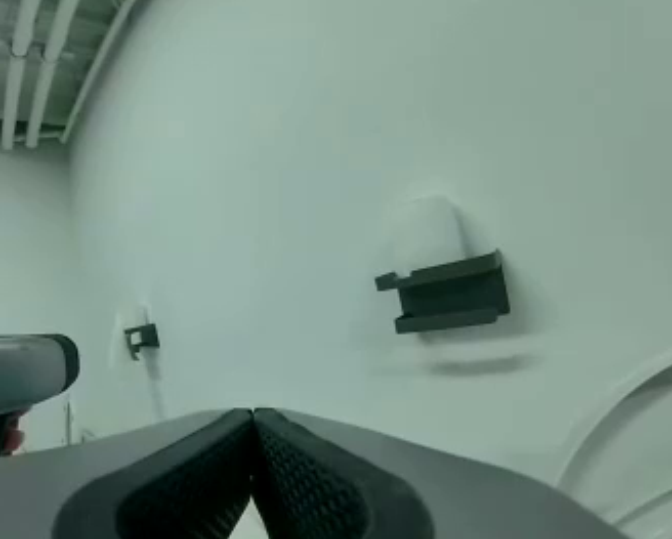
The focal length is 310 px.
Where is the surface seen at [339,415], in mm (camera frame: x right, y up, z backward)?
(16, -314, -650)

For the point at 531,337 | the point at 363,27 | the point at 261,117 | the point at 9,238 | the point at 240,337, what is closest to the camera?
the point at 531,337

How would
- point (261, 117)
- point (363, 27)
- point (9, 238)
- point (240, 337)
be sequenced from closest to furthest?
point (363, 27) < point (261, 117) < point (240, 337) < point (9, 238)

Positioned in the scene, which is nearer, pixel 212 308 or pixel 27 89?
pixel 212 308

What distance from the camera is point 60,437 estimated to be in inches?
51.30

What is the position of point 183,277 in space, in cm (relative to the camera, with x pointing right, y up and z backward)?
(-48.7, -2.9, -91.3)

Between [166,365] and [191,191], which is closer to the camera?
[191,191]

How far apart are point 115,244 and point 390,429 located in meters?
1.380

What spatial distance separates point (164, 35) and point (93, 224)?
112.3cm

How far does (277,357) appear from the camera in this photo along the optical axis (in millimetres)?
730

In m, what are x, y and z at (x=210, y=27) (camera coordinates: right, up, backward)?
(-0.342, 0.746, -0.741)

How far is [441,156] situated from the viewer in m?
0.498

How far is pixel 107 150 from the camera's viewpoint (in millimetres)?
1215

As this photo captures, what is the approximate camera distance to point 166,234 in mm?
946

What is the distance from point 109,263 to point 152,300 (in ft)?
1.673

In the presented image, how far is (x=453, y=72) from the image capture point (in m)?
0.464

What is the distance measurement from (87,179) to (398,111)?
1837 mm

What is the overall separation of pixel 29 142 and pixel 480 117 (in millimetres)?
2531

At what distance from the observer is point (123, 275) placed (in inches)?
46.94

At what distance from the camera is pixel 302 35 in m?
0.592

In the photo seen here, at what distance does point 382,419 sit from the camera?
59.9cm

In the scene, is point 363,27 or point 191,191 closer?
point 363,27

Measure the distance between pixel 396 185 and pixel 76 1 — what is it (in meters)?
1.536
